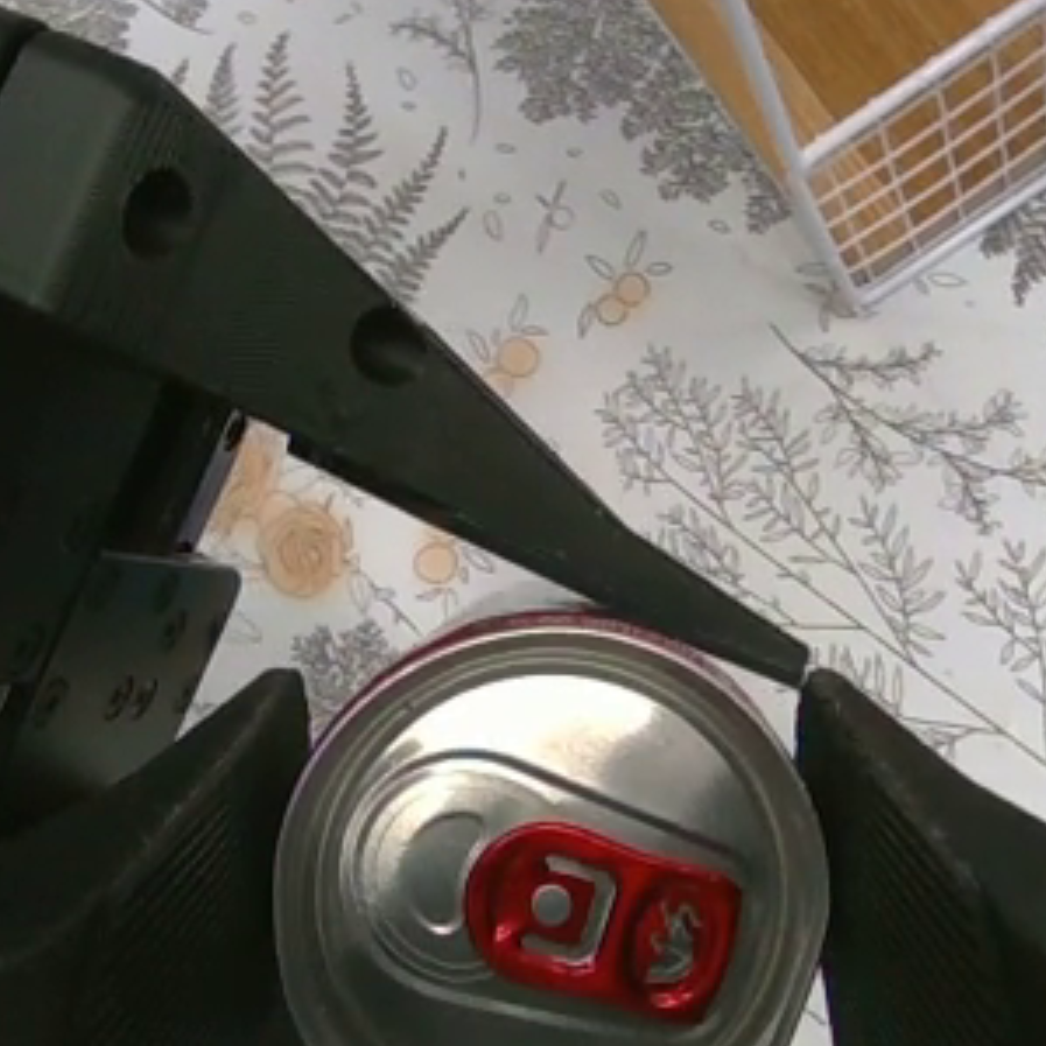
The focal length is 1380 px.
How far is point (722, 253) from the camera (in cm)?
36.5
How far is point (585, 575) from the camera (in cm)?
16.4
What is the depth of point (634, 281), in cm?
37.3
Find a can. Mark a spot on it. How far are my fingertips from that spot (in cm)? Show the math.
Where the fingertips would meet: pixel (555, 699), depth ≈ 14.9 cm
Can: pixel (554, 893), depth ≈ 12.5 cm
Ahead = object depth − fingertip depth = 12.5 − 14.9 = -2.4 cm
Right of the fingertips ≈ 0.0 cm
Down from the fingertips ≈ 1.5 cm
Total distance = √(ahead² + right² + down²) = √((-2.4)² + 0.0² + 1.5²) = 2.8 cm
